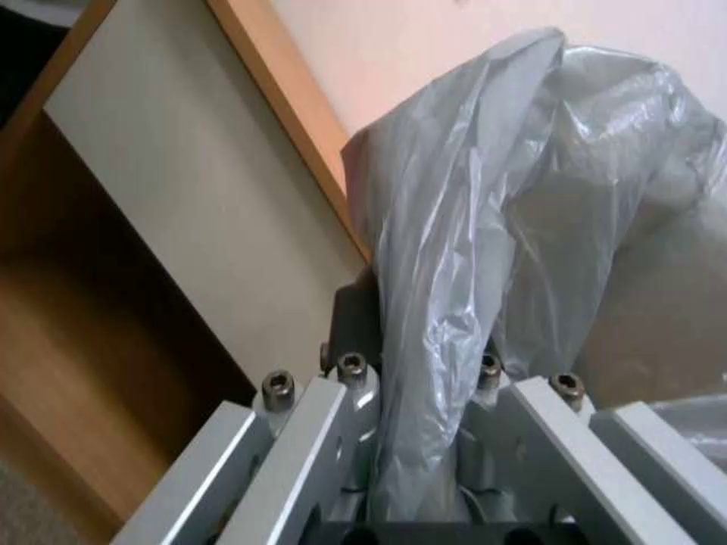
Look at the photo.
Q: Give me the range from the camera to pixel x=144, y=157. Measure in centimeters. A rough figure will do. Say it as you would aloud.
A: Twenty-nine centimetres
Q: does pixel x=560, y=244 sit closer to the lens than pixel x=98, y=76 does
(Y/N)
A: Y
Q: Is pixel x=155, y=48 nearer the camera than pixel x=339, y=31, or is it the reverse?
A: Pixel x=155, y=48
Q: For pixel x=48, y=490 and pixel x=59, y=220, which is farther from the camera?
A: Pixel x=59, y=220
Q: Using depth, how far is pixel x=59, y=220 from pixel x=339, y=31? Measure in centimeters. A rough figure will do. Say it as you would aloud.
A: Forty-three centimetres
